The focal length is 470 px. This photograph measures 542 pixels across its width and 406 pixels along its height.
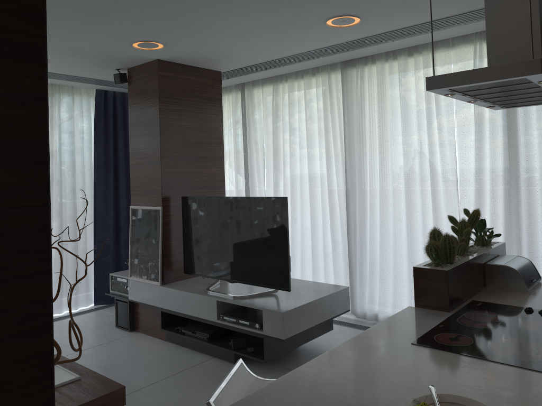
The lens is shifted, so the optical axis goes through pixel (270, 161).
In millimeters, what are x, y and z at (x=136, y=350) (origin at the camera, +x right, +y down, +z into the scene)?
(-1152, 1618, 3999)

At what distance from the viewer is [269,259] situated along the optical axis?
11.8 ft

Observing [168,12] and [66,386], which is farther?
[168,12]

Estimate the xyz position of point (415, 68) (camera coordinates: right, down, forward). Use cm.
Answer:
(130, -83, 418)

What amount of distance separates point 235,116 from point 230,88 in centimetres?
39

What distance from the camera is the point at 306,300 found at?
352cm

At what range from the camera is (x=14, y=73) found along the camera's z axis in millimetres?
286

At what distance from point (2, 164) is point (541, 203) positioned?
3990 mm

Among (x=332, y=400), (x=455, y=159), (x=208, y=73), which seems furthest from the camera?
(x=208, y=73)

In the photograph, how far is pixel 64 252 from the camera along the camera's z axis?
524 centimetres

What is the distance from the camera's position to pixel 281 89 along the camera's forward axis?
5245 mm

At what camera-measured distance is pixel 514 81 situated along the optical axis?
1.90 meters

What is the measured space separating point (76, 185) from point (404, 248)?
3683 mm

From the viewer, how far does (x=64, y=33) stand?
3.42m

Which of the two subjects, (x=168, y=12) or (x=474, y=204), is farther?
(x=474, y=204)

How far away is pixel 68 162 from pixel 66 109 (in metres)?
0.60

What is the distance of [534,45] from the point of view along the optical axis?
2276 millimetres

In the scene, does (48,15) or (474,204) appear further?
(474,204)

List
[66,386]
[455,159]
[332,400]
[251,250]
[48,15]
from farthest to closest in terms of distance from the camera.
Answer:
[455,159] → [251,250] → [48,15] → [66,386] → [332,400]

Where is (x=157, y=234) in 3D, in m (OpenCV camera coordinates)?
(-1.03, 0.67, 4.24)

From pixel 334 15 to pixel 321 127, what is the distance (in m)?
1.79

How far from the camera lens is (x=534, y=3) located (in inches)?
89.7

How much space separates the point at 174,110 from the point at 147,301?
1776 millimetres
